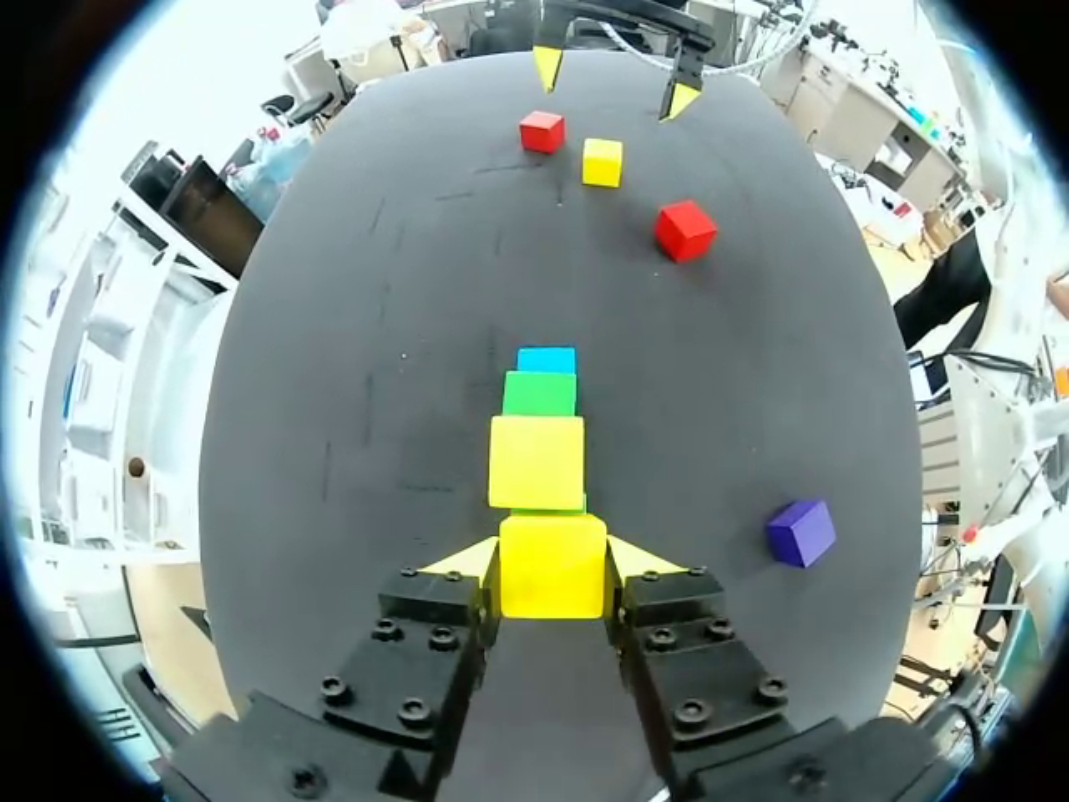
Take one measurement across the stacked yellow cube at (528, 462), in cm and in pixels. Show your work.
Physical size ≈ 3.1 cm
Opposite edges: (490, 462), (584, 464)
Apparent size = √((584 − 490)² + (464 − 462)²) = 94 px
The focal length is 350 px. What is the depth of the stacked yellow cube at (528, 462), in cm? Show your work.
Depth = focal length × physical size ÷ apparent size = 350 × 3.1 ÷ 94 = 11.5 cm
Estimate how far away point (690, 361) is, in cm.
21.1
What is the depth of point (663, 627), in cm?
6.1
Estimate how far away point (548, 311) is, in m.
0.22
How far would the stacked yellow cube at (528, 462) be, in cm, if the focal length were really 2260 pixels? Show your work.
Depth = focal length × physical size ÷ apparent size = 2260 × 3.1 ÷ 94 = 74.5 cm
